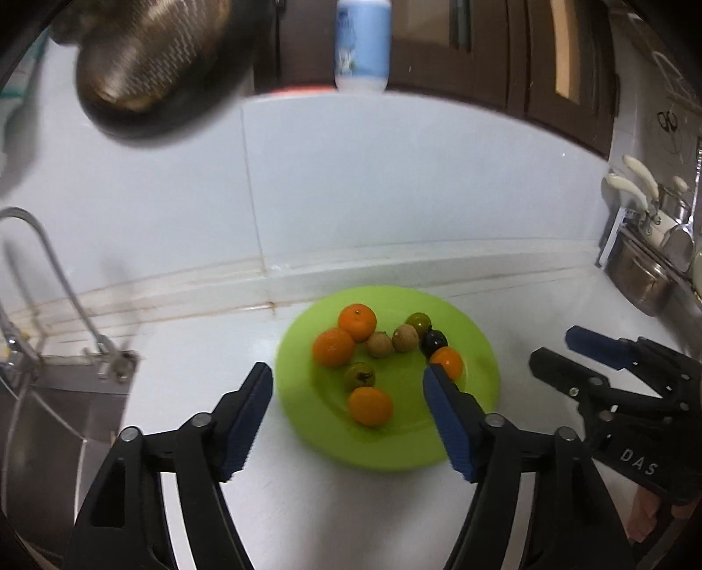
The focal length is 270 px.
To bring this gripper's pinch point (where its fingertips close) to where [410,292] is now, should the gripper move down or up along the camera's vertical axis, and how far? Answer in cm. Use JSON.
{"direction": "up", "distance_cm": 4.1}

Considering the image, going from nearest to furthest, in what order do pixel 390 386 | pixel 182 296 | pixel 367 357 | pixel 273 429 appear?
1. pixel 273 429
2. pixel 390 386
3. pixel 367 357
4. pixel 182 296

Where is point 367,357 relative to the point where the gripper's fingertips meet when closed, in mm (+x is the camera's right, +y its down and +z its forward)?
(20, 26, 138)

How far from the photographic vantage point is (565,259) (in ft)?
1.327

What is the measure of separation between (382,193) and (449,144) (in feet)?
0.335

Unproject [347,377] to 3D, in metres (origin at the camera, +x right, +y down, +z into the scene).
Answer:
(0.000, 0.069, 0.228)

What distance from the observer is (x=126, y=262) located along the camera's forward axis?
26.3 centimetres

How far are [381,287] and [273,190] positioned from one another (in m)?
0.171

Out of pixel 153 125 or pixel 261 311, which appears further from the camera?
pixel 261 311

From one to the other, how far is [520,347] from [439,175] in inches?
9.10

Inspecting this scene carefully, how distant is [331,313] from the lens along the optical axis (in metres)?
0.302

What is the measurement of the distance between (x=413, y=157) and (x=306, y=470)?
32.5 cm

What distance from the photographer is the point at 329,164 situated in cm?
25.7

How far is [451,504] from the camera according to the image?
0.506 feet

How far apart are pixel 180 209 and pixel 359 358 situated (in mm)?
255

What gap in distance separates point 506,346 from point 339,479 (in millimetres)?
238

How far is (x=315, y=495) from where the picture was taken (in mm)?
167

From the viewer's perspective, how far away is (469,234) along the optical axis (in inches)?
13.71

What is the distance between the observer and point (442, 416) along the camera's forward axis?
0.293ft

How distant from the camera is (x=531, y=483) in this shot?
154 millimetres

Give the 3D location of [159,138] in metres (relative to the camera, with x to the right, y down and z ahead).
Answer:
(-0.193, -0.164, 0.190)

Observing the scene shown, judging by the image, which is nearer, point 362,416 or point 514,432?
point 514,432

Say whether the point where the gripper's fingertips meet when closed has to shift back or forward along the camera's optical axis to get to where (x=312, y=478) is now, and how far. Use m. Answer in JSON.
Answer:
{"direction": "forward", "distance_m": 0.048}

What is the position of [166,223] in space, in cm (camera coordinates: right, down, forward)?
(-21.0, -8.5, 25.2)

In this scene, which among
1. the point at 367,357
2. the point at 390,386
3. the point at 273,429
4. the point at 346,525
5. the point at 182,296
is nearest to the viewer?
the point at 346,525

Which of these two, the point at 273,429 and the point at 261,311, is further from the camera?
the point at 261,311

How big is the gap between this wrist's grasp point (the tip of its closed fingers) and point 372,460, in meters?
0.101
